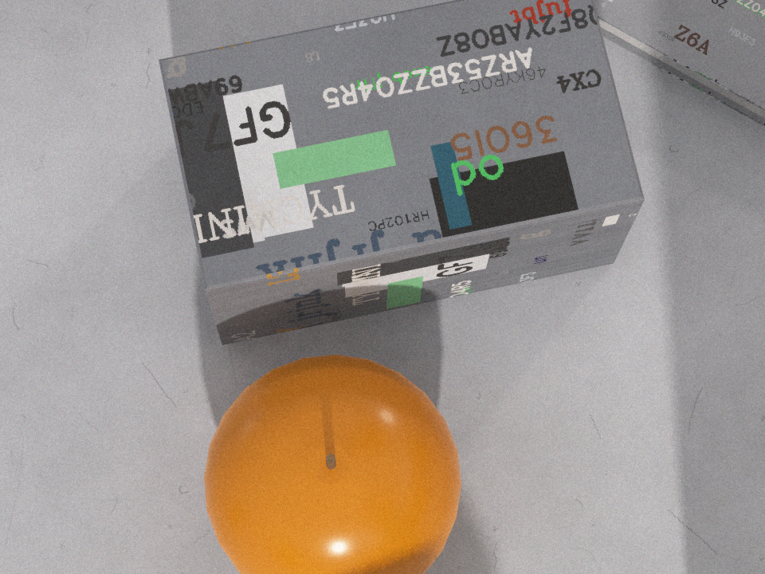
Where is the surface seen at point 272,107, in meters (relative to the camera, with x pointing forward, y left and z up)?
(0.545, 0.029, 0.048)

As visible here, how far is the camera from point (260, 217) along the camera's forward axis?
538 mm

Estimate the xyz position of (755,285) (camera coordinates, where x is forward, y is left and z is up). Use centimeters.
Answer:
(60.7, -11.1, 0.0)

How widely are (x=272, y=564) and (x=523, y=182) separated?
0.121 metres

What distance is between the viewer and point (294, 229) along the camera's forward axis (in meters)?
0.537

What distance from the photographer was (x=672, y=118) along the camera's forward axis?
619 mm

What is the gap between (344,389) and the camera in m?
0.538

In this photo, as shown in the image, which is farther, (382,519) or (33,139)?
(33,139)

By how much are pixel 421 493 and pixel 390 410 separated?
0.076 feet

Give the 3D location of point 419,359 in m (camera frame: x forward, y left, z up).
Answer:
(0.600, -0.011, -0.022)

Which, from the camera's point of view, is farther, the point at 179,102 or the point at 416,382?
the point at 416,382

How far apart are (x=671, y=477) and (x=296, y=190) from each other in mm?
145

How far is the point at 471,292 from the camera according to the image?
604mm

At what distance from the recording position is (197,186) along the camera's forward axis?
540 mm

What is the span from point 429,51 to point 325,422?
10.5 centimetres

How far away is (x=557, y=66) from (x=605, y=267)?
3.23 inches

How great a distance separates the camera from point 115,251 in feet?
1.993

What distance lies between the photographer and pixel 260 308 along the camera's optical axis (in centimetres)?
56.7

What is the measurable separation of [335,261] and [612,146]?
8.1 centimetres

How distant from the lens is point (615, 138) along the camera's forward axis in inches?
21.42

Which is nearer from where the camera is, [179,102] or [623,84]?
[179,102]
